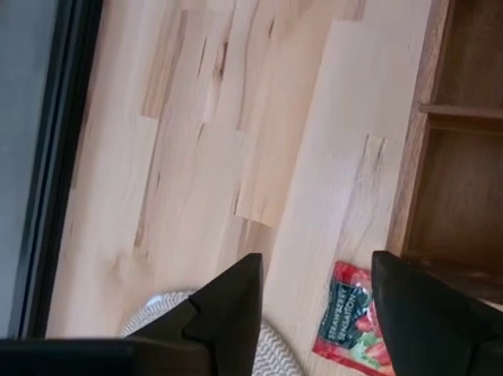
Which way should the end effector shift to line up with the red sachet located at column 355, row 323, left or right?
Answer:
right
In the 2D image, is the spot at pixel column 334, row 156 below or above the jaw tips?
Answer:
above
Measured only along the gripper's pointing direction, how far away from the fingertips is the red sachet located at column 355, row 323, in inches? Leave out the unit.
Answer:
4.0
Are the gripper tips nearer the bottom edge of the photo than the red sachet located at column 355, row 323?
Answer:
no
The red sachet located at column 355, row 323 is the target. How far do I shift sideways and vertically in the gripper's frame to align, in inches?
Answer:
right 1.4; down 3.8
